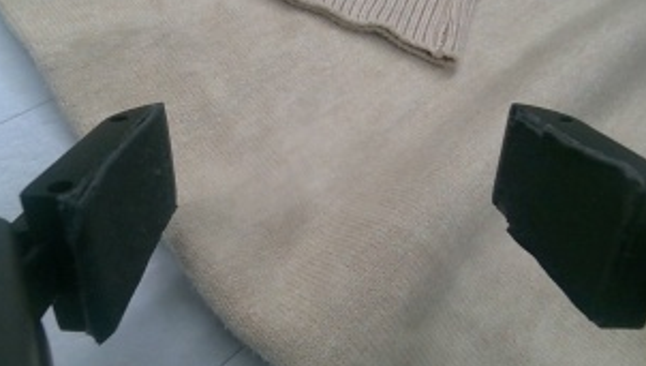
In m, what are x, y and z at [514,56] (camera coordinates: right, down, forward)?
(0.072, -0.048, 0.177)

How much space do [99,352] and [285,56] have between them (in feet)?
0.339

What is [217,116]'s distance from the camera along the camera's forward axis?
139 millimetres

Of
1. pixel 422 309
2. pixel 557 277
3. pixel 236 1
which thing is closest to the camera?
pixel 557 277

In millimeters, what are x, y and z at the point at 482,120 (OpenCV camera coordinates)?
(54, -21, 158)

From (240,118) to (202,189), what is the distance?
0.088 feet

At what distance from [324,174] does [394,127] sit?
0.031m

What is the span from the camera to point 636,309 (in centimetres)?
8.0

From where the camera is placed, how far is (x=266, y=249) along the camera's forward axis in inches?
4.79

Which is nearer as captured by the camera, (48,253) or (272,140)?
(48,253)

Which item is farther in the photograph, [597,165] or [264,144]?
[264,144]

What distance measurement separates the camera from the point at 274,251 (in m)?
0.122

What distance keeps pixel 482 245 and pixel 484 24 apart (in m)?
0.092

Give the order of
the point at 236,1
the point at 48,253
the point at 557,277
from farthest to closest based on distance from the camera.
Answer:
the point at 236,1, the point at 557,277, the point at 48,253

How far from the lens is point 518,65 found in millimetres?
175

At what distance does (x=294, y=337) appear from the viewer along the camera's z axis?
10.8 centimetres

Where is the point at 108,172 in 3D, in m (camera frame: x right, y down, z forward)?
(-0.036, -0.002, 0.076)

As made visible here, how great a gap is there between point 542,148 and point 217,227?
0.257 ft

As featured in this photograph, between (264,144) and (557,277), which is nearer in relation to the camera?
(557,277)

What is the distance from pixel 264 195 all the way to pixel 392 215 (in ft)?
0.123

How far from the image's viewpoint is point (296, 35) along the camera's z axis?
0.161 meters

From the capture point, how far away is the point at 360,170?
0.141m

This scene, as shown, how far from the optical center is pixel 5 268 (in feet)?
0.199
